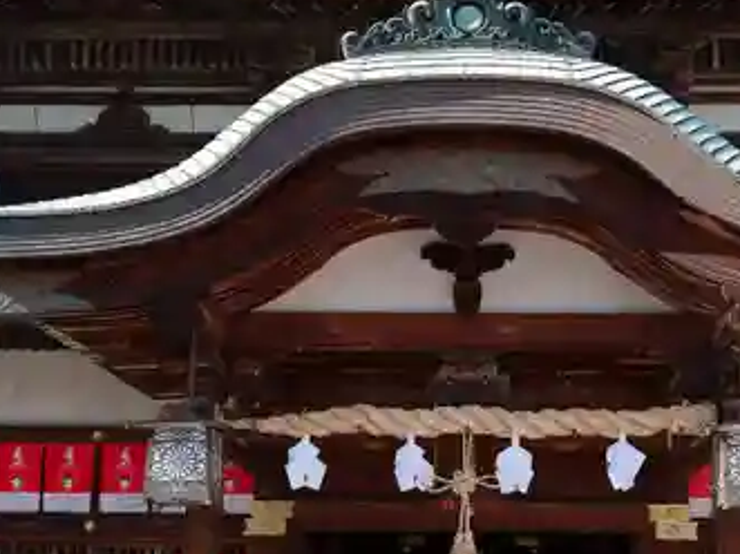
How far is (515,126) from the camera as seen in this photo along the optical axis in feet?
21.4

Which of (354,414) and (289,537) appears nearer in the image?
(354,414)

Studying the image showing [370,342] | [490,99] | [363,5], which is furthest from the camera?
[363,5]

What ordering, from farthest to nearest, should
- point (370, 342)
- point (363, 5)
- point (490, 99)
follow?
point (363, 5)
point (370, 342)
point (490, 99)

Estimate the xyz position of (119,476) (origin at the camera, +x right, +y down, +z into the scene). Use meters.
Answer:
(-2.27, 1.82, 10.34)

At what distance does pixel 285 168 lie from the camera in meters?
6.65

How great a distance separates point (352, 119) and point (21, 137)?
4830 mm

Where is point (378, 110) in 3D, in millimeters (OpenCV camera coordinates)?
(57, -966, 6592)

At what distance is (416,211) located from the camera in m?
6.98

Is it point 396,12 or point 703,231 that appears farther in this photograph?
point 396,12

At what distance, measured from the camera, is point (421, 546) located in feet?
56.1

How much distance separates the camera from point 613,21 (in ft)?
31.0

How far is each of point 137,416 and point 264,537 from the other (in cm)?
163

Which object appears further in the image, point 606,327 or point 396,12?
point 396,12

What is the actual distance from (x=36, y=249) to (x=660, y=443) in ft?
18.6

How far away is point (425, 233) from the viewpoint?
7817 mm

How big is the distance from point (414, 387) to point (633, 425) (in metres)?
2.04

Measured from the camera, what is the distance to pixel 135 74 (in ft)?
33.3

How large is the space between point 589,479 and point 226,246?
188 inches

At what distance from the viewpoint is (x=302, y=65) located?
9827 mm

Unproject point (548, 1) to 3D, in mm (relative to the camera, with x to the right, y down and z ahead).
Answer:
(1489, -2288, 9335)

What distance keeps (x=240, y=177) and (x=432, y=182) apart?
114 cm

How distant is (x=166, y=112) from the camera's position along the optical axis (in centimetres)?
1033
